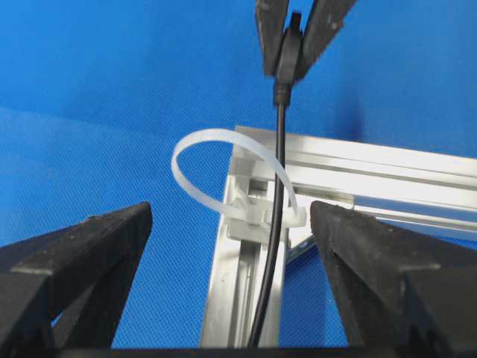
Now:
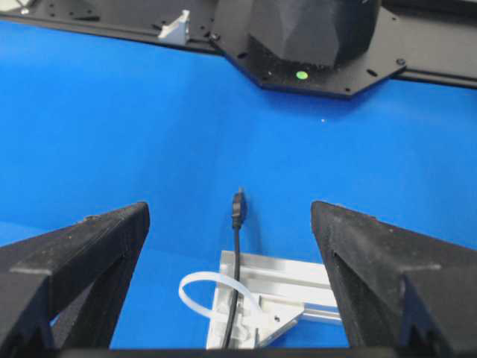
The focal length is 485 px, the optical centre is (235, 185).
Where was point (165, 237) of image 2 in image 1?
[160, 118]
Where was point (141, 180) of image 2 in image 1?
[129, 48]
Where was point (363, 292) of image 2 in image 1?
on the gripper
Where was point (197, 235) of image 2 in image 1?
[203, 116]
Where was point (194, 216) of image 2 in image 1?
[199, 93]
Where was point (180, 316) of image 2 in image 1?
[179, 218]
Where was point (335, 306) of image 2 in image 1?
[399, 201]
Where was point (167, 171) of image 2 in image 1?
[163, 37]
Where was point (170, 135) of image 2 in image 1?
out of view
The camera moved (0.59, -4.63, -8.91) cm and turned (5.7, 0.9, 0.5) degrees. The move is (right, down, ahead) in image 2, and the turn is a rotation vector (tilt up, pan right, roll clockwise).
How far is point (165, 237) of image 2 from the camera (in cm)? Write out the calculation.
In image 1: (160, 118)
Lens distortion: small
Without the rotation = (160, 118) rotated by (-5.7, -0.9, -0.5) degrees = (152, 167)
Shift in y = 167 − 237 = -70 px
Pixels from centre = 167 − 185 = -18 px
Depth = (focal length × move down − pixels from centre × move ahead) / shift = (485 × (-4.63) − (-18) × (-8.91)) / (-70) = (-2245.55 − 160.38) / (-70) = -2405.93 / (-70) = 34.4 cm
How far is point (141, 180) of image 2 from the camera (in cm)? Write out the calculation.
In image 1: (129, 48)
Lens distortion: small
Without the rotation = (129, 48) rotated by (-5.7, -0.9, -0.5) degrees = (123, 99)
Shift in y = 99 − 180 = -81 px
Pixels from centre = 99 − 185 = -86 px
Depth = (focal length × move down − pixels from centre × move ahead) / shift = (485 × (-4.63) − (-86) × (-8.91)) / (-81) = (-2245.55 − 766.26) / (-81) = -3011.81 / (-81) = 37.2 cm
